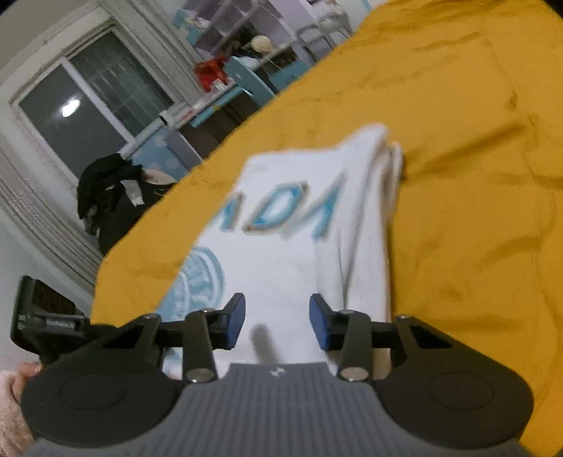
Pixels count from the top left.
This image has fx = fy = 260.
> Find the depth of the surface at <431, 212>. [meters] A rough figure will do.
0.19m
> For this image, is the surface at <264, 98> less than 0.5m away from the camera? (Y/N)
N
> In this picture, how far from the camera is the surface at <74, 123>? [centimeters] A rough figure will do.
189cm
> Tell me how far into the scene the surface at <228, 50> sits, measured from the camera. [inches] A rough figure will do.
92in
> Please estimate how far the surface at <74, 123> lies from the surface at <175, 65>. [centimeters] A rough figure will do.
126cm
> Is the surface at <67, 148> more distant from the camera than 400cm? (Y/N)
N
